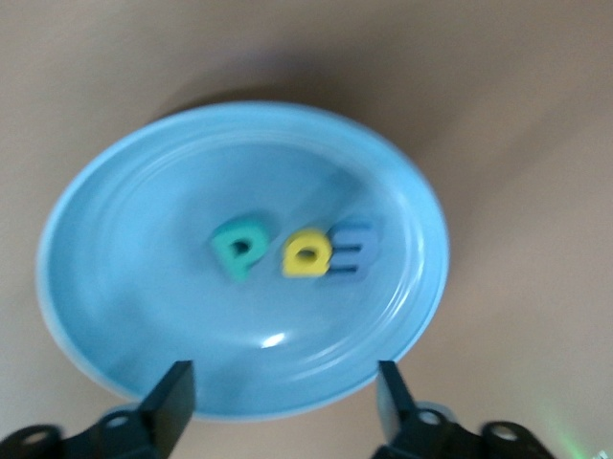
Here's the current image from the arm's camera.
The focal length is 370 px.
What's the blue plate's width in centimetres?
18.8 cm.
What's the depth of the blue plate in this frame in centimetres?
19.8 cm.
